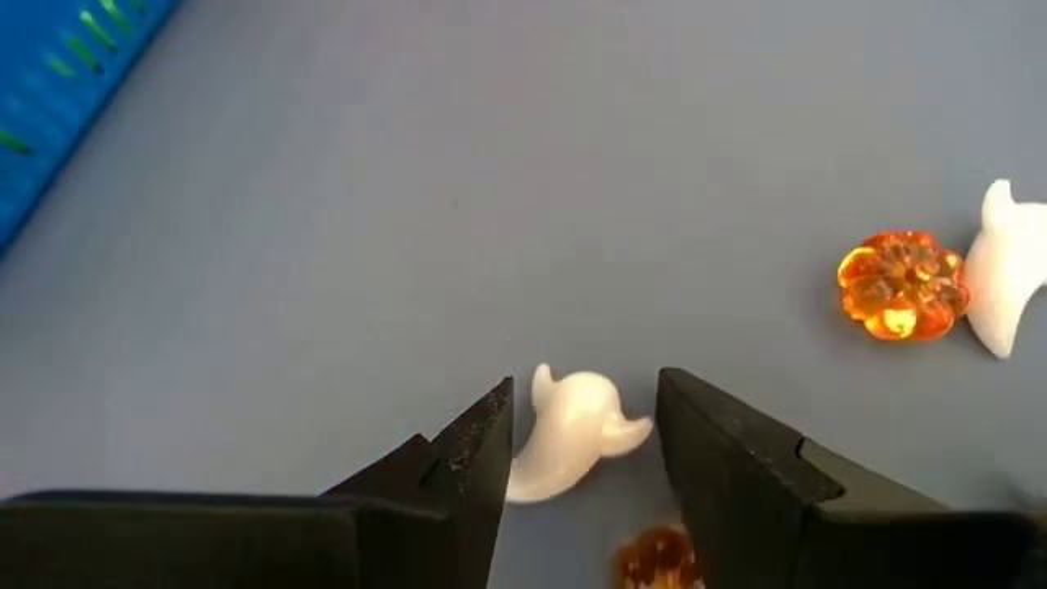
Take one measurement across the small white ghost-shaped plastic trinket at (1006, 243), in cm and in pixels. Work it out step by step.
Actual size ≈ 3.6 cm
Endpoints: (1006, 180), (1006, 357)
Size in pixels = 357 − 180 = 177 px
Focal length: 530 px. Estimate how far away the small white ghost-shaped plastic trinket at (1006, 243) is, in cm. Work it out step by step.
Depth = focal length × actual size ÷ size in pixels = 530 × 3.6 ÷ 177 = 10.8 cm
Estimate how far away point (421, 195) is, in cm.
13.0
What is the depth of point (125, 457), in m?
0.112
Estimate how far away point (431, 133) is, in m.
0.136
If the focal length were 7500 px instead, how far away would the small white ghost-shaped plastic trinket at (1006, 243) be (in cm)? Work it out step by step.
Depth = focal length × actual size ÷ size in pixels = 7500 × 3.6 ÷ 177 = 152.5 cm
